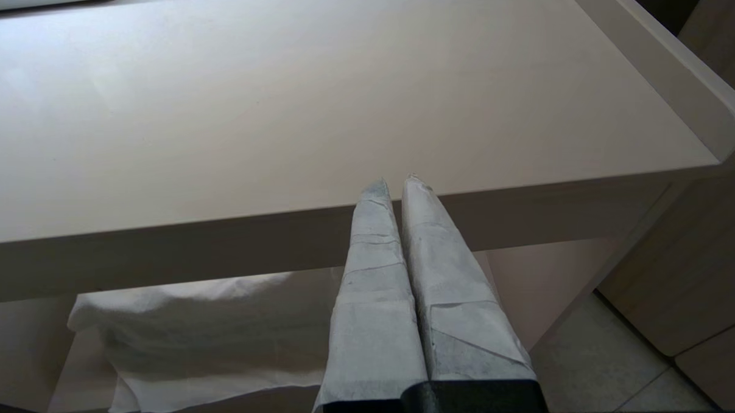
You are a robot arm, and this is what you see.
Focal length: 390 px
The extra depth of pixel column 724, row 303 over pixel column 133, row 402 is 4.1 in.
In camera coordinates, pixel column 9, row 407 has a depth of 22.4 in.
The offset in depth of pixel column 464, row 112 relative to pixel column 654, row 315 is -24.4 in.
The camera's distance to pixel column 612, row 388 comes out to 36.7 in.
